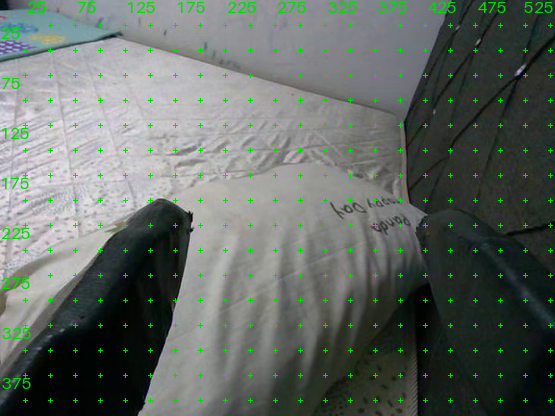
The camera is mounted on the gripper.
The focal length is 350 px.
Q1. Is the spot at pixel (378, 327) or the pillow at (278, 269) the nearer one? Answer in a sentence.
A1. Measured from the camera, the closer of the spot at pixel (378, 327) and the pillow at (278, 269) is the pillow at (278, 269).

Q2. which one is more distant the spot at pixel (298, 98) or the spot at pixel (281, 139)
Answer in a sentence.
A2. Checking the spot at pixel (298, 98) against the spot at pixel (281, 139), the farther from the camera turns out to be the spot at pixel (298, 98).

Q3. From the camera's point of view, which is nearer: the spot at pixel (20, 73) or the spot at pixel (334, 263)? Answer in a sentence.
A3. Between the spot at pixel (20, 73) and the spot at pixel (334, 263), the one closer to the camera is the spot at pixel (334, 263).

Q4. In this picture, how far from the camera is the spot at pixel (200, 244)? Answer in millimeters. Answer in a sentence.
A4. From the viewpoint of this photo, the spot at pixel (200, 244) is 365 mm away.

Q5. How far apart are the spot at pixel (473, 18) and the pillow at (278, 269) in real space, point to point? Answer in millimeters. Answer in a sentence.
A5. In the real scene, the spot at pixel (473, 18) and the pillow at (278, 269) are separated by 746 mm, point to point.

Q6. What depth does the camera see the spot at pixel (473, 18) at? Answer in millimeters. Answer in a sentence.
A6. From the viewpoint of this photo, the spot at pixel (473, 18) is 764 mm away.

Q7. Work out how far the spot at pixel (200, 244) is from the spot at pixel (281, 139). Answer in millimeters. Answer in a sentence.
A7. The distance separating the spot at pixel (200, 244) and the spot at pixel (281, 139) is roughly 646 mm.

